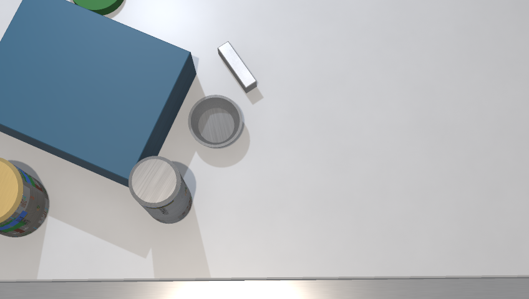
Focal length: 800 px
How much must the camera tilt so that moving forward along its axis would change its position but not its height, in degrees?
77
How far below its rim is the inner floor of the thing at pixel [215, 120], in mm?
20
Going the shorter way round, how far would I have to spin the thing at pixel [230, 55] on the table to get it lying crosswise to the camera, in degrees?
56
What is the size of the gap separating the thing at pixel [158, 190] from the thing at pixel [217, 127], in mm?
47
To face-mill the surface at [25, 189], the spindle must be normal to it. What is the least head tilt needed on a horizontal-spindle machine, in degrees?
2
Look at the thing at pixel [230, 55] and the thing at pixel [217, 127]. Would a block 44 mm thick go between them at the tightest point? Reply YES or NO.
NO
